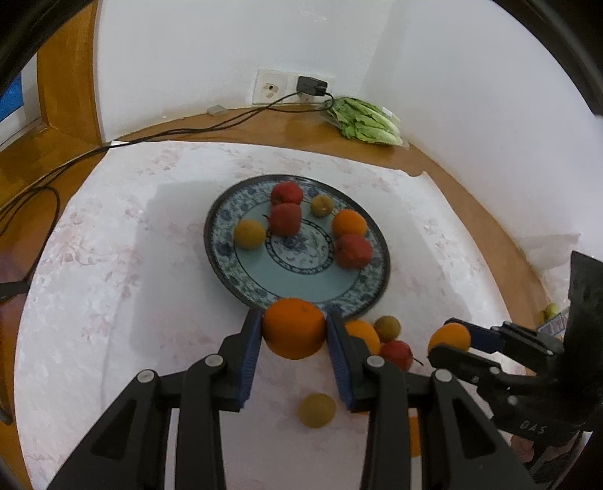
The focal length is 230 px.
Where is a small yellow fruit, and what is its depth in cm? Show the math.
Position in the image: (321, 206)
Edges: (310, 205), (334, 205)
Apparent size = 334 - 310 = 24 px
Real size ≈ 2.5 cm
Distance = focal length × real size / apparent size = 230 × 2.5 / 24 = 24.0 cm
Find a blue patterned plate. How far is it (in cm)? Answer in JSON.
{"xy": [298, 266], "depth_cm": 20.2}
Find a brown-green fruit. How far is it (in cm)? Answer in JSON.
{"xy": [317, 409], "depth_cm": 12.0}
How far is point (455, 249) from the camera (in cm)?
28.6
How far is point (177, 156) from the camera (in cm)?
27.1
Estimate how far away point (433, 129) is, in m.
0.51
